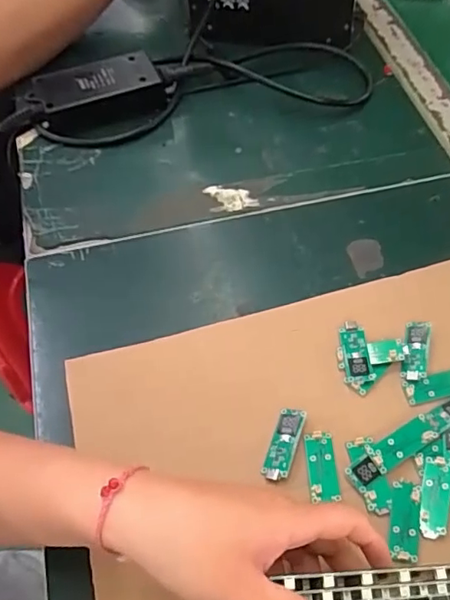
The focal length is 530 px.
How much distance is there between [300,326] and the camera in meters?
0.408

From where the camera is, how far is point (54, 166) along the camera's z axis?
1.773 feet

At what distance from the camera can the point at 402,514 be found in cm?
30.8

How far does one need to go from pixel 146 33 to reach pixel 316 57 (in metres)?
0.212

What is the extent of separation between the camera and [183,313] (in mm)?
425

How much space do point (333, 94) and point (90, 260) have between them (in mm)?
305

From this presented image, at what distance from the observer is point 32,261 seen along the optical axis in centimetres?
47.1

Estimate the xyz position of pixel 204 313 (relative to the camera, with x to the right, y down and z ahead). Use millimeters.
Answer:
(-12, 15, 424)

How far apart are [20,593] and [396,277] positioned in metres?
0.378

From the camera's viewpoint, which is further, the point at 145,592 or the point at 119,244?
the point at 119,244

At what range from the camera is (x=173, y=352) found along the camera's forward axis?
1.334 feet

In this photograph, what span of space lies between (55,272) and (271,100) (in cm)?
28.9

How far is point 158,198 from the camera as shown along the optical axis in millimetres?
506

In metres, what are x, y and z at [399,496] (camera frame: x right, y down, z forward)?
(0.113, 0.128, 0.315)

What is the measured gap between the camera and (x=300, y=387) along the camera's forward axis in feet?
1.246

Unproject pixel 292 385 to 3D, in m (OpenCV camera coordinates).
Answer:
(0.052, 0.065, 0.382)

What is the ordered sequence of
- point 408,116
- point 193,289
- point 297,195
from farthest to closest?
point 408,116 > point 297,195 > point 193,289

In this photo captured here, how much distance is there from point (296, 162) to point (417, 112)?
0.148 meters

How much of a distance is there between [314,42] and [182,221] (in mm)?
278

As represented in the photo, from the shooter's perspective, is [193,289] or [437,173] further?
[437,173]

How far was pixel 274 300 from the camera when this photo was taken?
1.390ft

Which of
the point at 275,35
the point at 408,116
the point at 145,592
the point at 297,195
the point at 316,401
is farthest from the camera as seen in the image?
the point at 275,35

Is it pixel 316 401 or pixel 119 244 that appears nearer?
pixel 316 401
